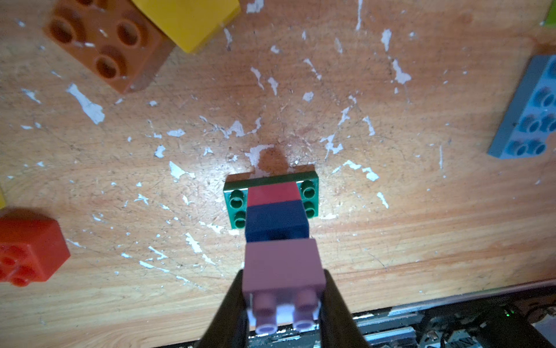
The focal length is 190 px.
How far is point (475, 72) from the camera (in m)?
0.121
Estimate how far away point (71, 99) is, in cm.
10.1
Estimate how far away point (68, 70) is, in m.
0.095
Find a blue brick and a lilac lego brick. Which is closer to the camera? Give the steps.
Blue brick: at (275, 221), depth ~ 10.0 cm
Lilac lego brick: at (284, 279), depth ~ 7.5 cm
Depths: 7.5 < 10.0
Closer to the camera: lilac lego brick
